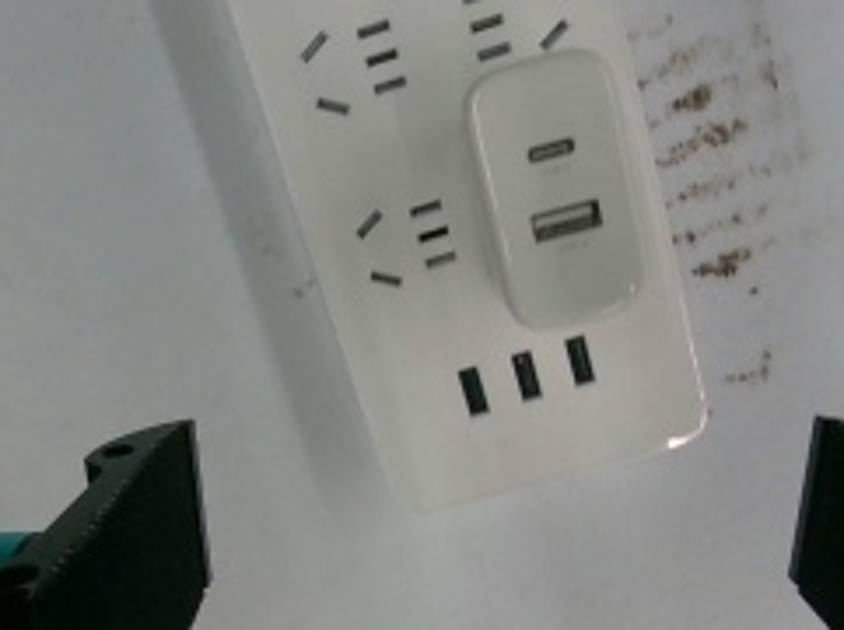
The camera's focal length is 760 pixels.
[request] camera to the charger distance pls
[reply] about 18.1 centimeters
[request] Could you estimate how far the strip is from the camera?
[reply] about 19.2 centimeters
[request] Work out how long the charger is.
[reply] about 6.3 centimeters
[request] What's the actual width across the charger?
[reply] about 3.5 centimeters
[request] how far between the strip @ (411, 348) and the charger @ (555, 183)
[reply] about 5.3 centimeters
